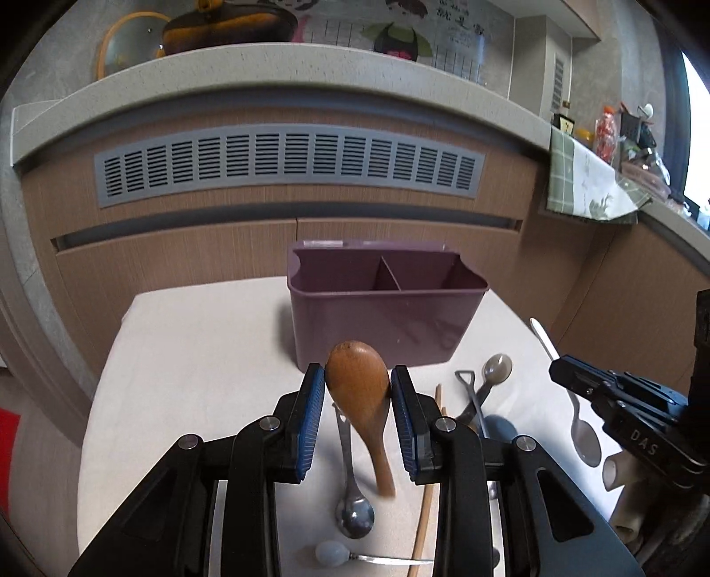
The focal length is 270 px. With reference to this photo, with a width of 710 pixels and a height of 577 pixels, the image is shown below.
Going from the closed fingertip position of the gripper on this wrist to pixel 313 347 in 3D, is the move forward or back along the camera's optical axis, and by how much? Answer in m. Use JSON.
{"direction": "forward", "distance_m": 0.113}

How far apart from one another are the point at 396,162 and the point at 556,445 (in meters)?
0.413

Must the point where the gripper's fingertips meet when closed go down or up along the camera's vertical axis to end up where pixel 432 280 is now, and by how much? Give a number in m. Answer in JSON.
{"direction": "up", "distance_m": 0.058}

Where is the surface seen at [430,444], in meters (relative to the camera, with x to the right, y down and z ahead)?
(0.021, 0.040, 0.067)

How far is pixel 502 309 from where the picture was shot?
1.338 feet

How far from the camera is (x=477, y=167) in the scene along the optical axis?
38.2cm

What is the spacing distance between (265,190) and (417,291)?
24.0 centimetres

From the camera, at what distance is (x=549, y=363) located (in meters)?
0.311

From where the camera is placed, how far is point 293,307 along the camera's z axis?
0.731ft

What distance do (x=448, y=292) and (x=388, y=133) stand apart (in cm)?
24.1

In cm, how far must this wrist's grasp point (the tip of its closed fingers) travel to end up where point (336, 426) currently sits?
12.3

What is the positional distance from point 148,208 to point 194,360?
0.219m

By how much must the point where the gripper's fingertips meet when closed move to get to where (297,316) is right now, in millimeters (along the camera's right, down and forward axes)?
(-49, -21, 95)

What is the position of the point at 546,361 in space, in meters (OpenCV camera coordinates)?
(0.272, 0.087, 0.313)

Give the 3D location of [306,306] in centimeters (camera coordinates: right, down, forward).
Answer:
(-3.9, 0.5, 21.3)

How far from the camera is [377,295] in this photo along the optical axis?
0.216 meters

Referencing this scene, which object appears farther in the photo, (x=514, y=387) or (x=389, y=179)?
(x=389, y=179)

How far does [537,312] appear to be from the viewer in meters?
0.690

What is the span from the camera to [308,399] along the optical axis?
8.7cm

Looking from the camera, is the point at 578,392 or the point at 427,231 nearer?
the point at 578,392

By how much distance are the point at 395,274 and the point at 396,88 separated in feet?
0.781

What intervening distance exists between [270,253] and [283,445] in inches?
13.59

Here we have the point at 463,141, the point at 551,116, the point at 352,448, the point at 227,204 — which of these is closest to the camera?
the point at 352,448

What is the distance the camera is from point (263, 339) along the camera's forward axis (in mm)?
298

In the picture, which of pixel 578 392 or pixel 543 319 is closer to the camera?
pixel 578 392

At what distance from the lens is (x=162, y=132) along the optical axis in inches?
9.00

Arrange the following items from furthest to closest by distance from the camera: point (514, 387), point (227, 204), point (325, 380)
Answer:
1. point (227, 204)
2. point (514, 387)
3. point (325, 380)
